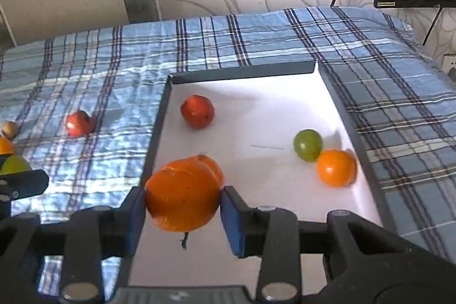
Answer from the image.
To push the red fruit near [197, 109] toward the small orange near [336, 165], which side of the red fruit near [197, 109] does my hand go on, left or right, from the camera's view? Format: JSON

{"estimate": "left"}

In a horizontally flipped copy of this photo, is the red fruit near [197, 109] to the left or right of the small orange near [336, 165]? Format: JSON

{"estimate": "right"}

